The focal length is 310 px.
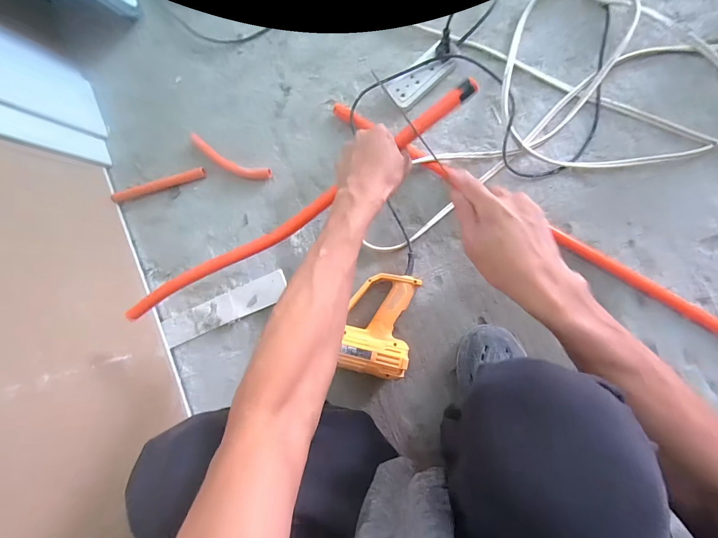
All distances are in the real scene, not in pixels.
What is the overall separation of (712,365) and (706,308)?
100 millimetres

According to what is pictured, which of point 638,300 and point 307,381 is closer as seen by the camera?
point 307,381

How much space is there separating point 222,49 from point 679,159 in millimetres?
974

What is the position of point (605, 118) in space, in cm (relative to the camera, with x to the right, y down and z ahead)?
(47.1, -28.7, 59.3)

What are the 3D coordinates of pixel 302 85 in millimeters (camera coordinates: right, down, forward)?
(-125, -410, 692)

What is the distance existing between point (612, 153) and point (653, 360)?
493 millimetres

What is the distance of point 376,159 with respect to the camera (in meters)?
0.368

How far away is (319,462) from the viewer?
0.951 feet

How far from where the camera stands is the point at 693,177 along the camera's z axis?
0.559 m

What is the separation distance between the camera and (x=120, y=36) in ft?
2.558

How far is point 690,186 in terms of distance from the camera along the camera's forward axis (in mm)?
559

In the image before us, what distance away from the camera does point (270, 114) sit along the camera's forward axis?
696mm

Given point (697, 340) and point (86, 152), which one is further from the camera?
point (86, 152)

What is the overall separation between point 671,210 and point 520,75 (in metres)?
0.377

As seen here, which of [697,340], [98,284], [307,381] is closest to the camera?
[307,381]

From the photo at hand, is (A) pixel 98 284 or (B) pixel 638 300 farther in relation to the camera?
(A) pixel 98 284

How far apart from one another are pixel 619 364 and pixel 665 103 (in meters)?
0.620

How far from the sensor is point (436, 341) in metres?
0.606

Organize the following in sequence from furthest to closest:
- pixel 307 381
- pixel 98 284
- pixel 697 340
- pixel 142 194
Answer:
pixel 142 194 > pixel 98 284 > pixel 697 340 > pixel 307 381

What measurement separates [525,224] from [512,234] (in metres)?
0.016

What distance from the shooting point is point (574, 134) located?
1.961 feet

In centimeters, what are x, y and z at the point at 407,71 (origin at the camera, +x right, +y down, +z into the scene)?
(10.0, -40.9, 64.2)

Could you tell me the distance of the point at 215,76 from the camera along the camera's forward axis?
2.403 ft
